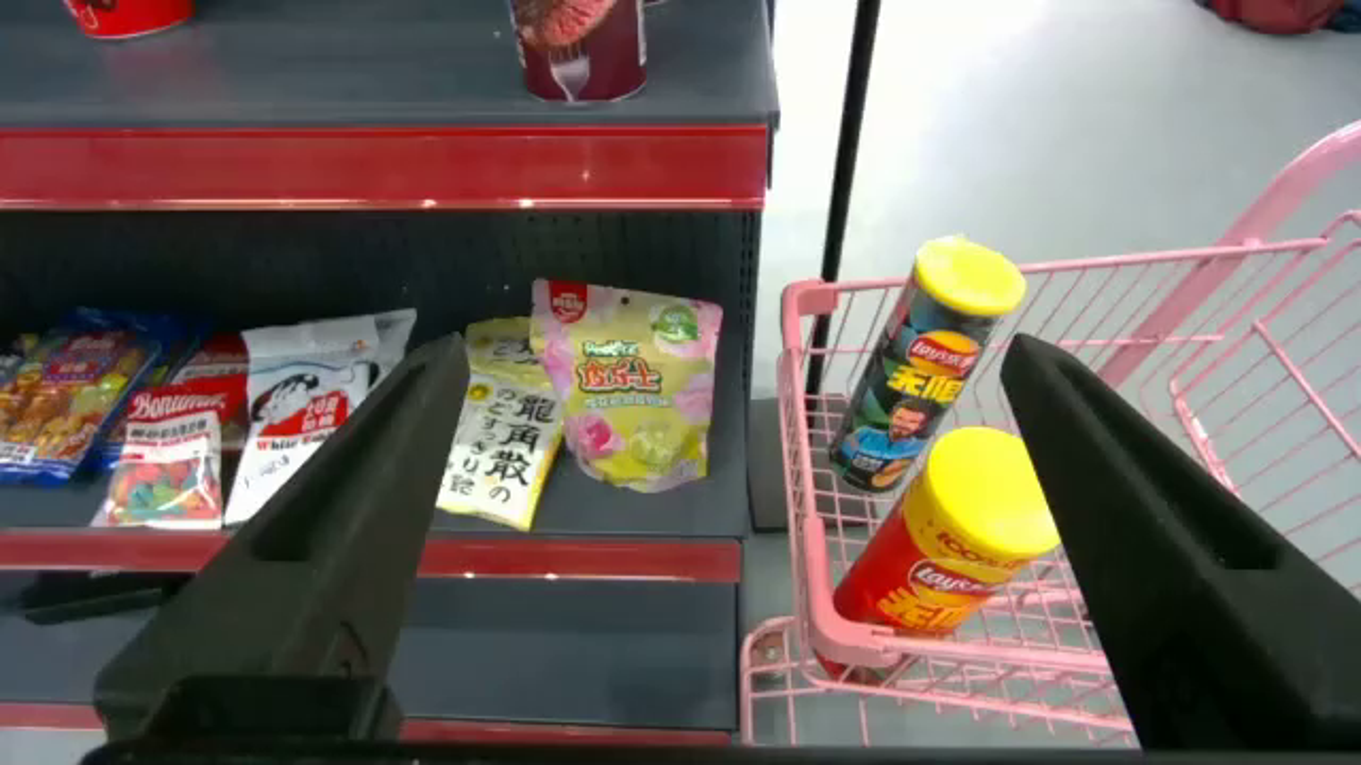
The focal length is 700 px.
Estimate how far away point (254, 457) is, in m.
0.704
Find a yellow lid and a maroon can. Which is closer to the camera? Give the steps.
Yellow lid: at (970, 277), depth: about 44.4 cm
Maroon can: at (583, 49), depth: about 32.3 cm
Comparison: 32.3 < 44.4
Answer: maroon can
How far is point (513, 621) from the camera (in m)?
1.034
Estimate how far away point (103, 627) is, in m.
1.038
